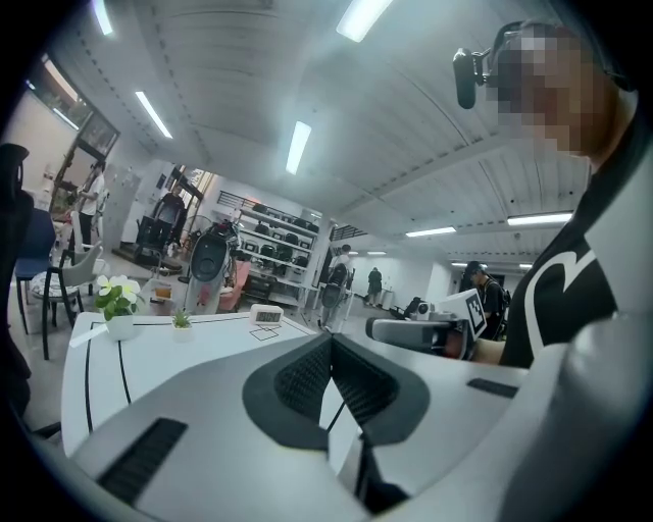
The distance from the camera to point (322,146) is 6.8 feet.
Seen from the camera, point (364,150) lies at a depth of 6.5 feet.
The depth gap between point (288,144) and the farther point (351,195) is 4.0 feet.
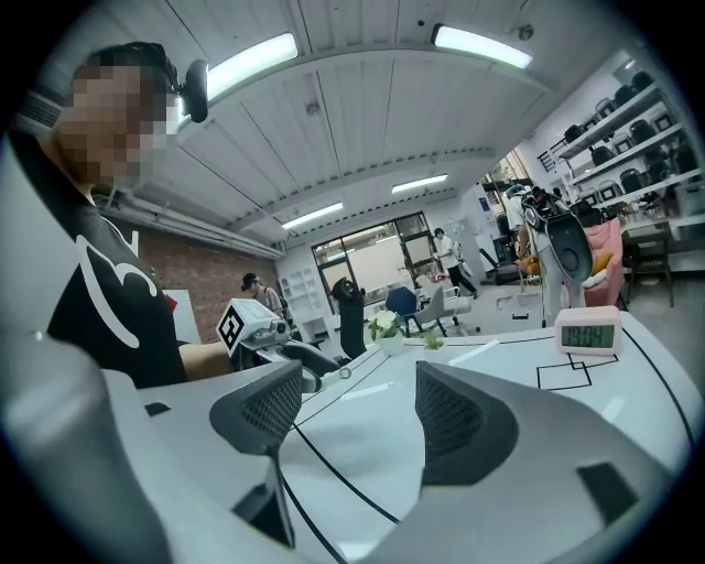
The distance from the camera to point (299,251) is 13.8 feet.
Seen from the camera, point (218,213) lies at a depth of 7.4 feet.
The depth gap between point (248,336) and the farther point (452,155) is 7.3 feet.
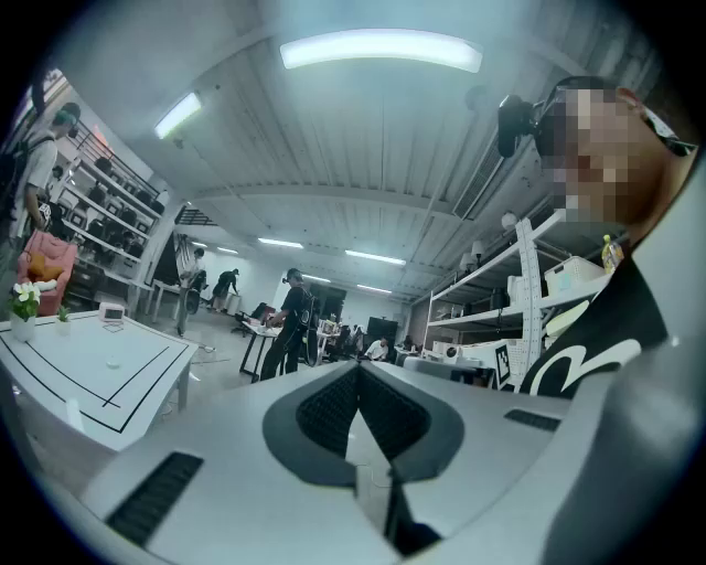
The distance from the camera to point (359,309) is 16.9 feet.
Seen from the camera, point (312,179) lies at a depth of 7.1 feet.
The depth gap between point (444,153) and the farther point (321,206) is 4.5 feet.
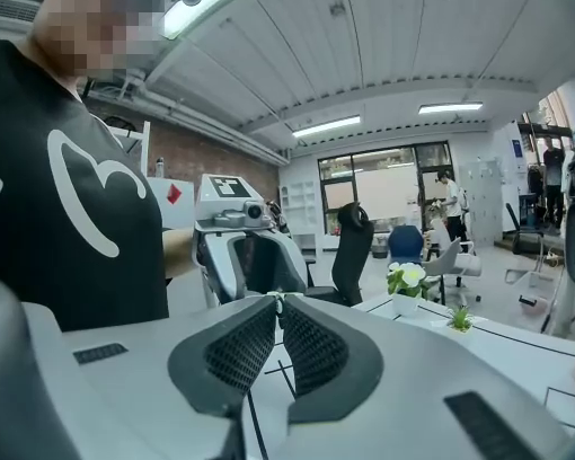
The distance from the camera to point (355,126) is 10.6 feet.
Seen from the camera, point (187,174) lies at a depth of 7.3 feet.
